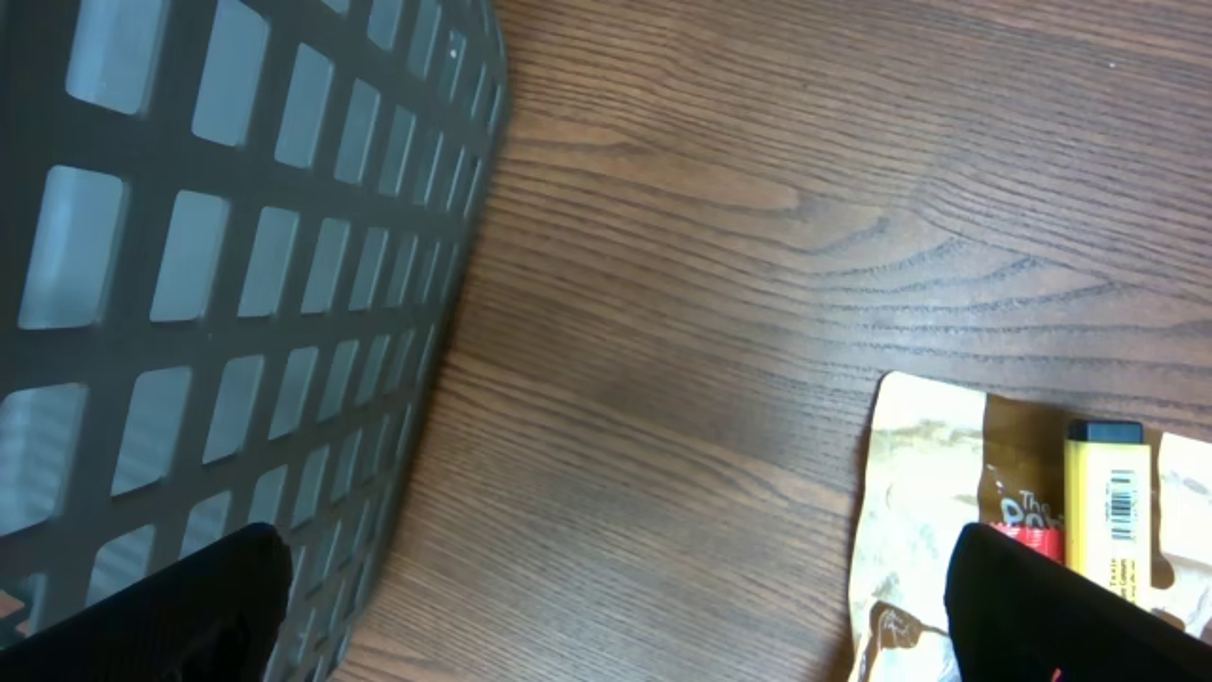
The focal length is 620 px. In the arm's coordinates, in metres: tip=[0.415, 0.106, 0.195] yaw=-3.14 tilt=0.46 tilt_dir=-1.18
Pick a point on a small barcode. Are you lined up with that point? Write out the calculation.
Small barcode: pixel (1122, 485)
Spot straight below the gripper: (682, 401)
Gap right in the picture ≈ 0.162 m
Gap up in the picture ≈ -0.019 m
Picture right, in the arm's axes = (cos(yaw), sin(yaw)) = (cos(-3.14), sin(-3.14)) = (-1.000, -0.002)
Picture up, in the arm's axes = (-sin(yaw), cos(yaw)) = (0.002, -1.000)
Move = gap right × picture right + gap up × picture up = 0.162 × (-1.000, -0.002) + (-0.019) × (0.002, -1.000) = (-0.162, 0.019) m
Target = tip + move = (0.415, 0.106) + (-0.162, 0.019) = (0.253, 0.125) m
Length of the move = √((-0.162)² + 0.019²) = 0.163 m
Lined up (within 0.02 m)? 0.163 ≥ 0.02, so no
